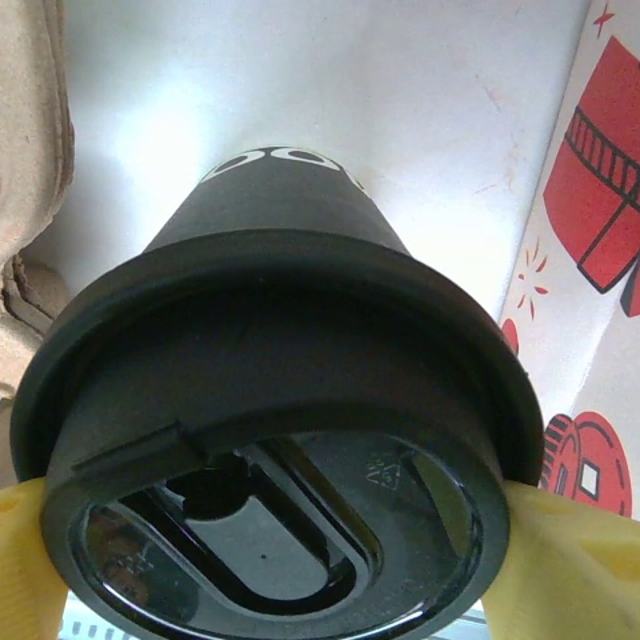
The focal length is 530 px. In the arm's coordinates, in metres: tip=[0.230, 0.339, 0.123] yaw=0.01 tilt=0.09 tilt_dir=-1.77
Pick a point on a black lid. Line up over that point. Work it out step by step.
Black lid: pixel (271, 467)
Spot straight below the gripper: (275, 507)
Gap right in the image ~ -0.001 m
Gap up in the image ~ 0.026 m
Image right, in the arm's axes = (cos(yaw), sin(yaw)) = (cos(0.01), sin(0.01)) = (1.000, 0.010)
Image up, in the arm's axes = (-sin(yaw), cos(yaw)) = (-0.010, 1.000)
Move = gap right * image right + gap up * image up = -0.001 * (1.000, 0.010) + 0.026 * (-0.010, 1.000) = (-0.001, 0.026) m
New position = tip + move = (0.230, 0.339) + (-0.001, 0.026) = (0.229, 0.365) m
Length of the move = sqrt((-0.001)**2 + 0.026**2) = 0.026 m
Lined up before the move (within 0.02 m)? 0.026 >= 0.02, so no
